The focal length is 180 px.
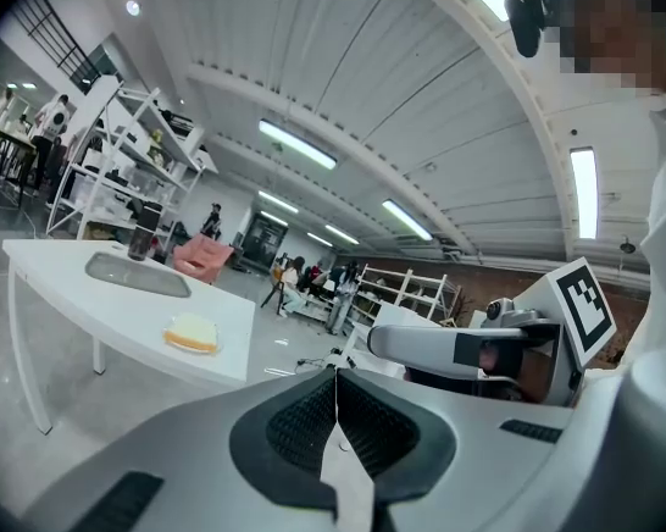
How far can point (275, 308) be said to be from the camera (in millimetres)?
3788

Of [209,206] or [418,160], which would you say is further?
[209,206]

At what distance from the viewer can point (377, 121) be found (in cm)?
187.0

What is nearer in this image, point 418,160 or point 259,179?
point 418,160

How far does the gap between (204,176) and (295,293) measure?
16.200 feet

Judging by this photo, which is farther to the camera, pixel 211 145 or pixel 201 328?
pixel 211 145

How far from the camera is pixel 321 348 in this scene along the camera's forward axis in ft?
8.900

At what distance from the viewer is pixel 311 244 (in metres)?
5.619

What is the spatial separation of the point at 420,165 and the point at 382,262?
12.905 feet

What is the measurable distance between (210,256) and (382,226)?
3.980 meters

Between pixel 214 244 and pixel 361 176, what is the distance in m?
2.720

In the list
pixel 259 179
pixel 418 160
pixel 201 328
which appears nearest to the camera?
pixel 201 328

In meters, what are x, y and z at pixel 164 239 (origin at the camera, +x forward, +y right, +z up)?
(2.893, -3.305, 0.557)

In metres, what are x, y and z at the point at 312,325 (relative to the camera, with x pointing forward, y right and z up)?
(3.760, -0.427, -1.247)

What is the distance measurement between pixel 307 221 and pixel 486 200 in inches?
171.82

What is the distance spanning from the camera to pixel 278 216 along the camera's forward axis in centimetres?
531.3

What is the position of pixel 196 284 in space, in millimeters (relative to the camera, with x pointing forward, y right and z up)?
(715, -605, -78)

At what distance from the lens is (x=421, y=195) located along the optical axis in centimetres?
273.4

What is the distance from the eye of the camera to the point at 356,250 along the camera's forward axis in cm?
586.4

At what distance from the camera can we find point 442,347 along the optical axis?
10.4 cm

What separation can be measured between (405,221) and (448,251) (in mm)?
1354

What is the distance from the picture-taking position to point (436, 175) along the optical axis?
88.64 inches

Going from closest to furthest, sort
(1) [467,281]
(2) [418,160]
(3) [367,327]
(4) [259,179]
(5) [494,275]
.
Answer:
1. (3) [367,327]
2. (2) [418,160]
3. (5) [494,275]
4. (1) [467,281]
5. (4) [259,179]
